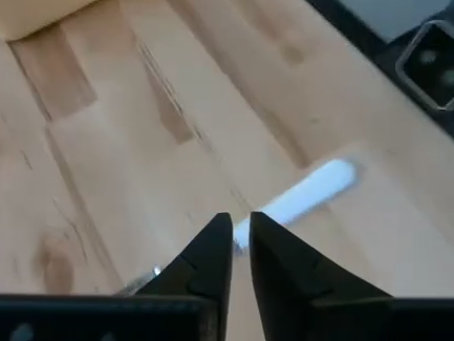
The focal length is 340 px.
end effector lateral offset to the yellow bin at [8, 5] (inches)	left by 6
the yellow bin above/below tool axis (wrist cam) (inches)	up by 3
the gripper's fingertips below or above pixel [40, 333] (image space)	above
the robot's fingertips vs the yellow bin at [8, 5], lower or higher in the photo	lower
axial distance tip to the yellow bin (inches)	7
